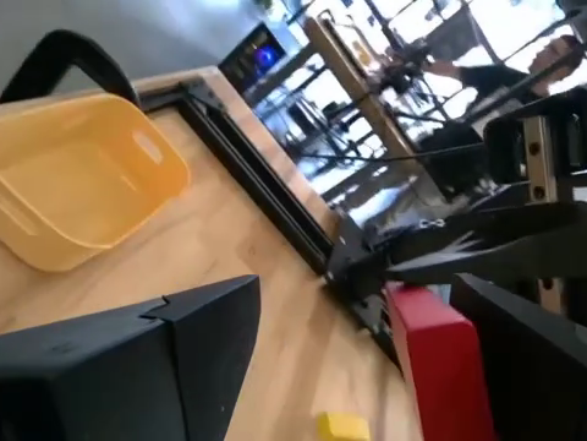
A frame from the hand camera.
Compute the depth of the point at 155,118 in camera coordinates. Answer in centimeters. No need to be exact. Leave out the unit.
48
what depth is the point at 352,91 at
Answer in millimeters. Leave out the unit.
1672
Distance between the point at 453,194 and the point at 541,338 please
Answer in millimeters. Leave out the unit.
1914
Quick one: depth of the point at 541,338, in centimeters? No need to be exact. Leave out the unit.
7
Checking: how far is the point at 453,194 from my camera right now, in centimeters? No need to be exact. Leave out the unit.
184
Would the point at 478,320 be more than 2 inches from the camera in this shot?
yes
